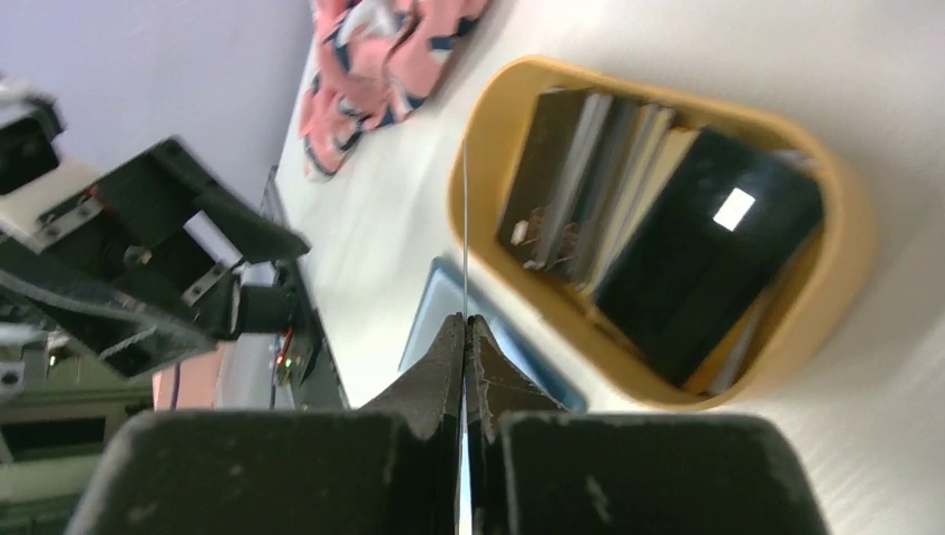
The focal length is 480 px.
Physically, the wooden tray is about 18.4 cm in length.
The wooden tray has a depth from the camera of 12.8 cm.
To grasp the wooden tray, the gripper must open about 10.4 cm.
